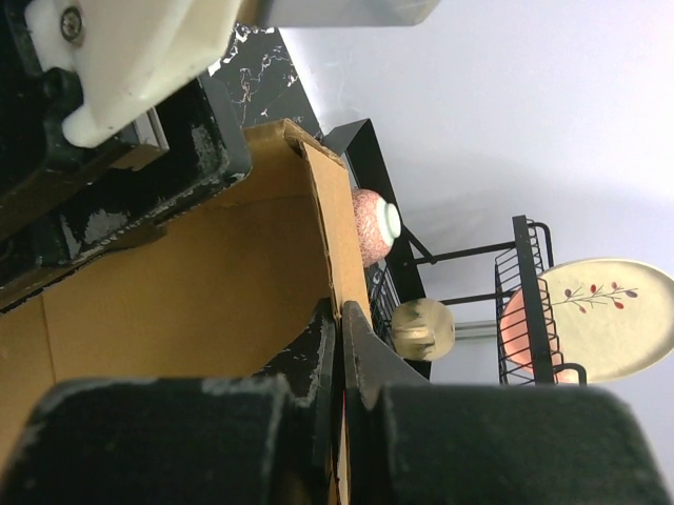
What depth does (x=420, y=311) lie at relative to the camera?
654 mm

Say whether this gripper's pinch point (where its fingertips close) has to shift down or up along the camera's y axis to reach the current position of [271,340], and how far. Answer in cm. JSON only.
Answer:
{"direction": "down", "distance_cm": 2.0}

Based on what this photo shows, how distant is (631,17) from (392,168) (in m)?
0.335

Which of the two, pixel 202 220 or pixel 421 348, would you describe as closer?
pixel 202 220

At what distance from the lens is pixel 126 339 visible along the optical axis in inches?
8.20

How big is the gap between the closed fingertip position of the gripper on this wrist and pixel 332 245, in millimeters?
29

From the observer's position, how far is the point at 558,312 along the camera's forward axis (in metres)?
0.506

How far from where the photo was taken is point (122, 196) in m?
0.091

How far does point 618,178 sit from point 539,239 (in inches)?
5.06

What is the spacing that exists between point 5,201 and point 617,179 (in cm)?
66.4

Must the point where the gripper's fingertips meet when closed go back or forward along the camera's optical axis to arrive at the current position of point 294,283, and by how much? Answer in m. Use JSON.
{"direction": "forward", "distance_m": 0.039}

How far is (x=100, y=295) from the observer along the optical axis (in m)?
0.210

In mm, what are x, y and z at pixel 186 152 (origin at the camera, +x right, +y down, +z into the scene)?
(-32, -22, 85)

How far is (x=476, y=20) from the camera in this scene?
1.603 ft

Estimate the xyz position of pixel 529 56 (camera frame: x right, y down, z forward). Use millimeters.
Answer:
(229, -245, 497)

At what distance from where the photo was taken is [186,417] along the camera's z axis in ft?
0.105

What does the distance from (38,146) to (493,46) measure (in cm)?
55.0

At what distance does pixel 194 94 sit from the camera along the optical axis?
8.2 centimetres

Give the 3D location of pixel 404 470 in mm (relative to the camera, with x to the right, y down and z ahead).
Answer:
(5, 16, 30)

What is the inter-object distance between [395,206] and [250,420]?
0.577m

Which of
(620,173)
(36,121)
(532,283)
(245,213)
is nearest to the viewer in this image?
(36,121)

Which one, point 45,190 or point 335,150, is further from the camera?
point 335,150

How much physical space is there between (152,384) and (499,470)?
0.028 m

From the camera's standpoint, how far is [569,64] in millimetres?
491

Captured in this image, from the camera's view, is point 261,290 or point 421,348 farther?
point 421,348

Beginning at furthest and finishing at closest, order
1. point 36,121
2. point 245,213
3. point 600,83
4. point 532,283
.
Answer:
point 600,83 > point 532,283 > point 245,213 > point 36,121

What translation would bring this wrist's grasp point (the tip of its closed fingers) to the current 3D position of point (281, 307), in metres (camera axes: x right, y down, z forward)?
(-0.026, 0.004, 0.042)
